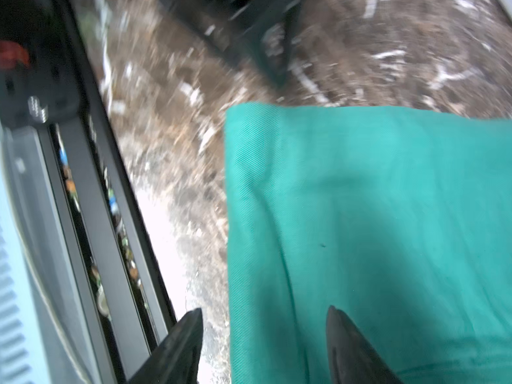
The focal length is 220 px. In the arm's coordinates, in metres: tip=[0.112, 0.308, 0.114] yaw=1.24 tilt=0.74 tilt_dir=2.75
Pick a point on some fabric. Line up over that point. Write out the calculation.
Fabric: pixel (406, 216)
Going straight down, the gripper lands at: (257, 290)
Error right in the image: about 0.137 m
Error up in the image: about 0.058 m
Image right, in the arm's axes = (cos(yaw), sin(yaw)) = (cos(1.24), sin(1.24)) = (0.325, 0.946)
Image up, in the arm's axes = (-sin(yaw), cos(yaw)) = (-0.946, 0.325)
Move = error right * image right + error up * image up = 0.137 * (0.325, 0.946) + 0.058 * (-0.946, 0.325) = (-0.010, 0.148) m
Goal = tip + move = (0.112, 0.308) + (-0.010, 0.148) = (0.102, 0.456) m
Length of the move = sqrt((-0.010)^2 + 0.148^2) = 0.148 m
Lined up before the move (within 0.02 m)? 0.148 >= 0.02, so no
